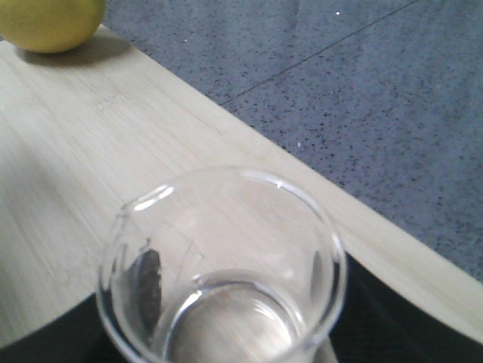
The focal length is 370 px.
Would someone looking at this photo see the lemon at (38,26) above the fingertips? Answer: Yes
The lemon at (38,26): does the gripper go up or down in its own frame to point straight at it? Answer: Up
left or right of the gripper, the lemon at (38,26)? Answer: Left
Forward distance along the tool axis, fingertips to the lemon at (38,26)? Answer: Roughly 146 mm
